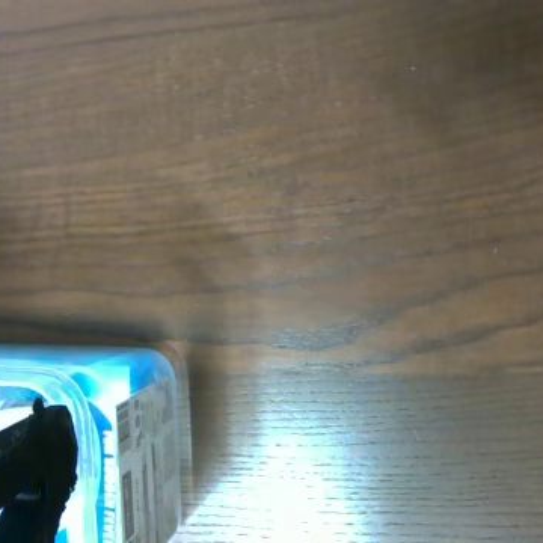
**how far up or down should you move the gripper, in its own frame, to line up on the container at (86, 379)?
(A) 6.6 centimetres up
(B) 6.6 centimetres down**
B

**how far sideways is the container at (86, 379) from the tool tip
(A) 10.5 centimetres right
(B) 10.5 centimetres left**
B

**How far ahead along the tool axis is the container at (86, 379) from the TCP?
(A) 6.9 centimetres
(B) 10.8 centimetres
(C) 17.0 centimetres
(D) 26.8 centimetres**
B

